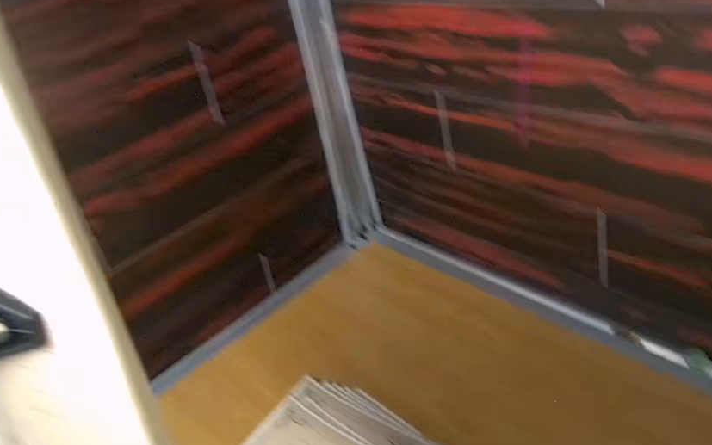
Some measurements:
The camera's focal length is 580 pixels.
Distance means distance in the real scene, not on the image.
The spot at pixel (178,98) and the spot at pixel (133,194) sit about 5.5 in from each other.
The spot at pixel (178,98) appears at a camera distance of 31.3 in.
Looking at the spot at pixel (133,194) and the spot at pixel (19,114), the one further back is the spot at pixel (133,194).
Seen from the camera, of the spot at pixel (89,0) and the spot at pixel (664,84) the further one is the spot at pixel (89,0).
The range from the camera to the spot at pixel (2,281) is 9.2 in.
The spot at pixel (267,310) appears at a camera distance of 36.3 in.
The spot at pixel (664,84) lies at a distance from the spot at pixel (89,0) of about 24.9 in.
